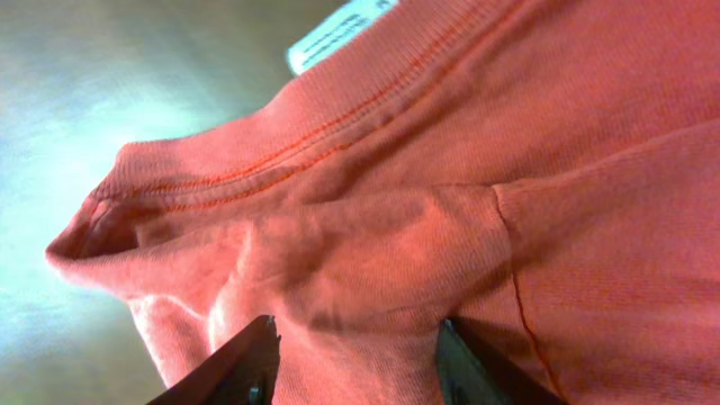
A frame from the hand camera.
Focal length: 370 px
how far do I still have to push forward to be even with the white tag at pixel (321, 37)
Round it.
I'd say 4 cm.
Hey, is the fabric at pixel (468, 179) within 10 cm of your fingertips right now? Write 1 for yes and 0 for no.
1
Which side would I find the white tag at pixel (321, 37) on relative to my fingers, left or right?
left
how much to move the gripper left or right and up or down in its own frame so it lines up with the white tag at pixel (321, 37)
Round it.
It's 1 cm left and 7 cm up in the gripper's frame.
